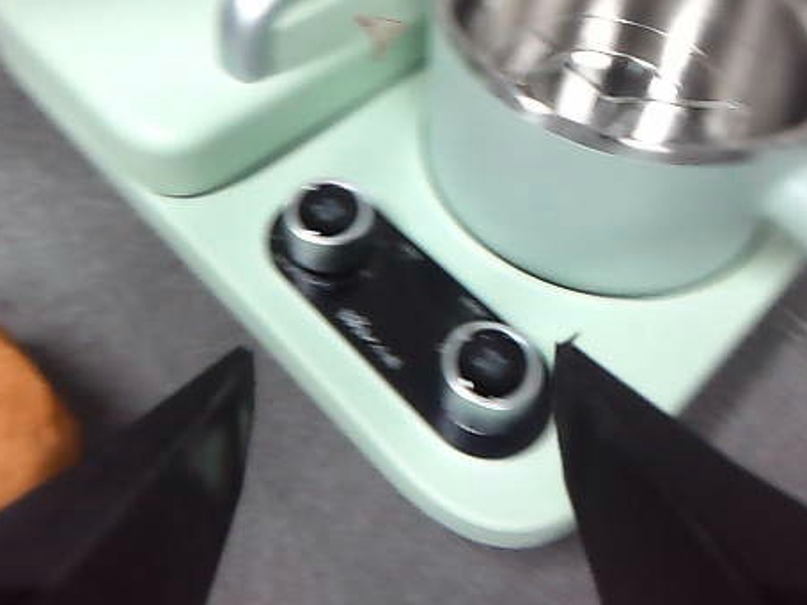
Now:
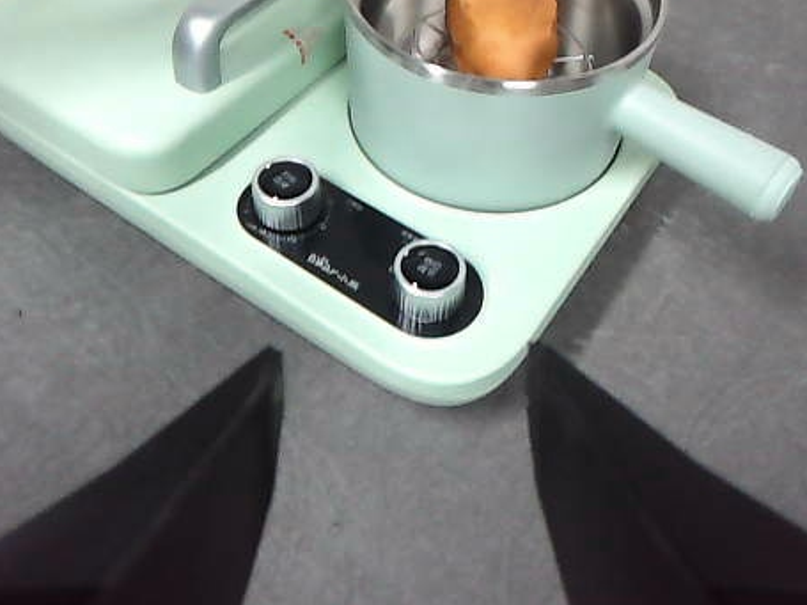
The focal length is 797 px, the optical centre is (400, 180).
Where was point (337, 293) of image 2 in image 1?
[367, 368]
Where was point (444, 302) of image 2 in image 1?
[500, 414]
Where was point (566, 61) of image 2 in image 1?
[708, 107]
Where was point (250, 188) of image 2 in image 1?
[284, 212]
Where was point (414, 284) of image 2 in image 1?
[467, 383]
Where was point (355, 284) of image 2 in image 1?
[392, 361]
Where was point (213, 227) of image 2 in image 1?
[233, 252]
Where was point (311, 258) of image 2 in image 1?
[344, 313]
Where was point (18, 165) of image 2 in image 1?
[43, 126]
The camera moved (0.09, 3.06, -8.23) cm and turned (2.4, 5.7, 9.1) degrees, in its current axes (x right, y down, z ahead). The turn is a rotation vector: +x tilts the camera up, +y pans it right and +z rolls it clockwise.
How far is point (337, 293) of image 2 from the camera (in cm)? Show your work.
Match in image 1: (367, 368)
Lens distortion: small
With the camera's turn undone = (367, 368) rotated by (-2.4, -5.7, -9.1) degrees = (320, 414)
Disparity in y = 414 - 293 = 121 px
Pixels from centre = 414 - 180 = 234 px
Depth = (focal length * move down - pixels from centre * move ahead) / disparity = (797 * 3.06 - 234 * (-8.23)) / 121 = (2438.82 - (-1925.82)) / 121 = 4364.64 / 121 = 36.1 cm
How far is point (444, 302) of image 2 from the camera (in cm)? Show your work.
Match in image 1: (500, 414)
Lens distortion: small
With the camera's turn undone = (500, 414) rotated by (-2.4, -5.7, -9.1) degrees = (460, 435)
Disparity in y = 435 - 302 = 133 px
Pixels from centre = 435 - 180 = 255 px
Depth = (focal length * move down - pixels from centre * move ahead) / disparity = (797 * 3.06 - 255 * (-8.23)) / 133 = (2438.82 - (-2098.65)) / 133 = 4537.47 / 133 = 34.1 cm
